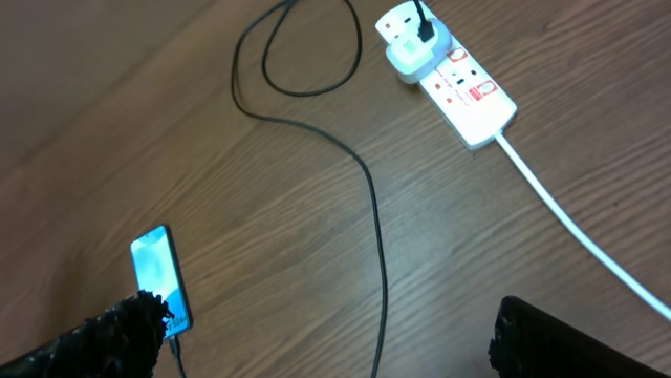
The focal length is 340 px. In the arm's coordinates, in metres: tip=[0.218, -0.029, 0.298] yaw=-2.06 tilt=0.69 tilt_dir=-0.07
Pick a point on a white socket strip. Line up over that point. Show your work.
White socket strip: at (474, 104)
Going straight down, the gripper lands at: (420, 270)
Gap right in the image ~ 0.066 m
Gap up in the image ~ 0.178 m
Image right, in the arm's axes = (cos(yaw), sin(yaw)) = (cos(-2.06), sin(-2.06)) = (-0.470, -0.883)
Image up, in the arm's axes = (-sin(yaw), cos(yaw)) = (0.883, -0.470)
Move = gap right * image right + gap up * image up = 0.066 * (-0.470, -0.883) + 0.178 * (0.883, -0.470) = (0.126, -0.142) m
Target = tip + move = (0.218, -0.029) + (0.126, -0.142) = (0.344, -0.171) m
Distance to move = sqrt(0.126**2 + (-0.142)**2) = 0.190 m
Lined up already (within 0.02 m)? 0.190 >= 0.02, so no
